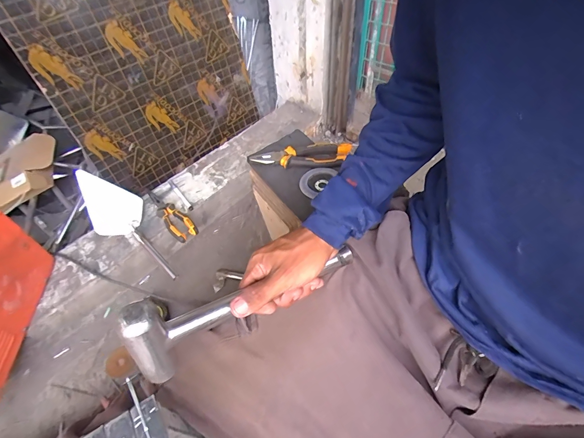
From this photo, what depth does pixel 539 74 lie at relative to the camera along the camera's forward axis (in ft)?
0.591

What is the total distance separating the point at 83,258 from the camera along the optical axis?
779 mm

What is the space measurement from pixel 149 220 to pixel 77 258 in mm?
178

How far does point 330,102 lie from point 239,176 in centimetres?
40.2

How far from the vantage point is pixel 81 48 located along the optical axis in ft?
2.478

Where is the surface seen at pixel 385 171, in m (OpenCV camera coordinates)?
(0.105, -0.053, 0.374)

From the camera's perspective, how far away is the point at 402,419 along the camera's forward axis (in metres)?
0.294

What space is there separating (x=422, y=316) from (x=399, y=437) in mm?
115

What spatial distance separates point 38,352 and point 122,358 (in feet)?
0.601

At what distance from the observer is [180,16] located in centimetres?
87.6

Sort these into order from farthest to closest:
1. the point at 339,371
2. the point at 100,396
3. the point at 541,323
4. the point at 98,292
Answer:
the point at 98,292
the point at 100,396
the point at 339,371
the point at 541,323

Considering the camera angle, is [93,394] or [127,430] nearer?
[127,430]

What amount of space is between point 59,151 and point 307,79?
103.0cm

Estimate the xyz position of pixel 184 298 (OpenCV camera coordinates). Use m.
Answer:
(-0.261, 0.193, 0.807)

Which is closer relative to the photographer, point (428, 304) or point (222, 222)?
point (428, 304)

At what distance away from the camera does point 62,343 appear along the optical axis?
0.750m

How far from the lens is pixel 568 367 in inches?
10.17

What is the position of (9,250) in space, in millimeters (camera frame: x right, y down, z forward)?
(-551, 61, 650)

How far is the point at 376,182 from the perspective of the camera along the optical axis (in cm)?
37.2

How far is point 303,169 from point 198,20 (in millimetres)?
594

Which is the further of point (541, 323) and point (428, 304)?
point (428, 304)

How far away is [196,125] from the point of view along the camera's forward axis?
1031 millimetres

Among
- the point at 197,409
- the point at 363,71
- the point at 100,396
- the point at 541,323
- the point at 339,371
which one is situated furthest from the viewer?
the point at 363,71
